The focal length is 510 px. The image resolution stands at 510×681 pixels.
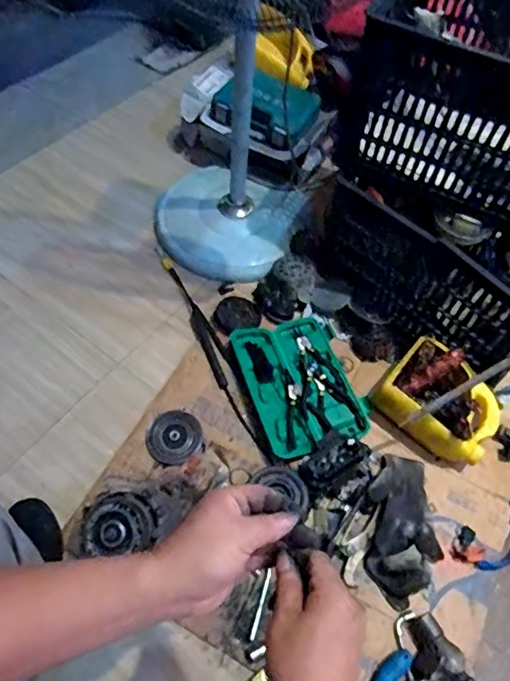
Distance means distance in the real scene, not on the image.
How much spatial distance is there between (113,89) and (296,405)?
112.7cm

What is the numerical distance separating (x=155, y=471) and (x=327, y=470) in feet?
1.052

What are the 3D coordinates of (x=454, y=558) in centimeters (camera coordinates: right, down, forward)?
(35.0, 38.3, 88.8)

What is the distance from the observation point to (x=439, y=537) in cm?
90.1

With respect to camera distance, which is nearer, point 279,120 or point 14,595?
point 14,595

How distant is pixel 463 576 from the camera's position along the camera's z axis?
34.49 inches

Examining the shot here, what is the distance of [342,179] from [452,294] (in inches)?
13.14

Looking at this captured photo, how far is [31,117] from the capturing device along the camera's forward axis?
1.449m

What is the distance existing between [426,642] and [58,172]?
1.413m

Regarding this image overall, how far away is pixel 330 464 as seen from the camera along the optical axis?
0.898 meters

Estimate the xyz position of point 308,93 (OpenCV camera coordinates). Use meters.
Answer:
(0.146, -0.681, 1.400)

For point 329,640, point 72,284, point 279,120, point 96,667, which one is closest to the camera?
point 329,640

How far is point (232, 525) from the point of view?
392 mm

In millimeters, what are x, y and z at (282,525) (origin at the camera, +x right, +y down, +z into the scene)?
(23, 154, 421)

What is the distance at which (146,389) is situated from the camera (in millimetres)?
1017

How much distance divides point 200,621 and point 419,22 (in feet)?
3.863

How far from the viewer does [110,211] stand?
52.98 inches

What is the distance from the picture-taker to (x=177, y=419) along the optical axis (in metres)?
0.978

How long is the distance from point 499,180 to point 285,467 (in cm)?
65.0

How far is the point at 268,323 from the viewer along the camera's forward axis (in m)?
1.137

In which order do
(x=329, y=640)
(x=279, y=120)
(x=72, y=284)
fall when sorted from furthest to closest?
(x=279, y=120) → (x=72, y=284) → (x=329, y=640)

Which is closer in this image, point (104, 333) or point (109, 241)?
point (104, 333)

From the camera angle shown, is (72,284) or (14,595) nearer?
(14,595)
